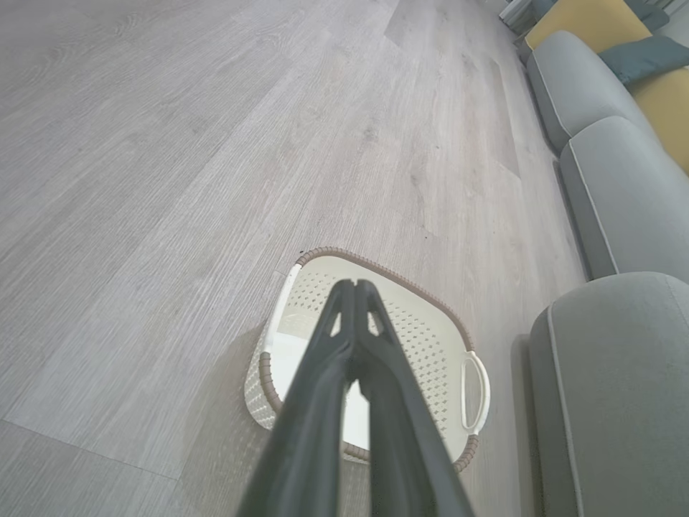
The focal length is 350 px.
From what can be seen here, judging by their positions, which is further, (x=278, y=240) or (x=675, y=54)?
(x=675, y=54)

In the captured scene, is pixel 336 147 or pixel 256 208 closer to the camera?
pixel 256 208

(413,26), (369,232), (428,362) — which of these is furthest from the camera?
(413,26)

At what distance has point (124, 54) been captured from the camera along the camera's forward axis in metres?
0.67

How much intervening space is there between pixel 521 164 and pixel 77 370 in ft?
5.22

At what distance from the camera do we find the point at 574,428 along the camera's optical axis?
577 mm

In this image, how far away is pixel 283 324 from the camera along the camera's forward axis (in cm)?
53.2

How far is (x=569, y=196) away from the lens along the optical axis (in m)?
1.50

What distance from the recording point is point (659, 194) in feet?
3.62

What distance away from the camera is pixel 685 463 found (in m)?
0.43

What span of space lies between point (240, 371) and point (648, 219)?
1.33 meters

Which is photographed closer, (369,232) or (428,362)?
(428,362)

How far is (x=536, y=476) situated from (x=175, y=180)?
0.85 m

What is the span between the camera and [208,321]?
1.671ft

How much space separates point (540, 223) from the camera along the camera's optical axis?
1.25 m

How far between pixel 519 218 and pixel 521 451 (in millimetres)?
780

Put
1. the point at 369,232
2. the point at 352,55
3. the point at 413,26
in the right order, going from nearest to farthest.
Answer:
1. the point at 369,232
2. the point at 352,55
3. the point at 413,26

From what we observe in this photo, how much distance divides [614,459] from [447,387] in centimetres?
28.3

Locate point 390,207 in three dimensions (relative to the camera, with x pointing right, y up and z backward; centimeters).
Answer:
(10.9, 12.6, -84.4)

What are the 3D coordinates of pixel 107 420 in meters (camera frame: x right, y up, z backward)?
(-0.266, -0.182, -0.402)

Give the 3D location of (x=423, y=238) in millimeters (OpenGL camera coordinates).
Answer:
(192, 51, -848)

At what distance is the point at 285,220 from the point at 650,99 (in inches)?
104.28

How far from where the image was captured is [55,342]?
16.30 inches
